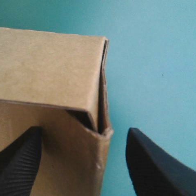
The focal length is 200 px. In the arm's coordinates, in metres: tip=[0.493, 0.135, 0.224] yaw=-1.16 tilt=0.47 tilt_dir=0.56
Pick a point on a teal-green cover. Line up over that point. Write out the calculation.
Teal-green cover: pixel (164, 61)
Going straight down, the gripper lands at: (90, 125)
Gap right in the picture ≈ 0.091 m
Gap up in the picture ≈ 0.080 m
Picture right, in the arm's axes = (cos(yaw), sin(yaw)) = (cos(-1.16), sin(-1.16)) = (0.399, -0.917)
Picture up, in the arm's axes = (-sin(yaw), cos(yaw)) = (0.917, 0.399)
Move = gap right · picture right + gap up · picture up = 0.091 · (0.399, -0.917) + 0.080 · (0.917, 0.399) = (0.110, -0.052) m
New position = tip + move = (0.493, 0.135) + (0.110, -0.052) = (0.603, 0.083) m
Length of the move = √(0.110² + (-0.052)²) = 0.122 m
Lined up before moving (within 0.02 m)? 0.122 ≥ 0.02, so no
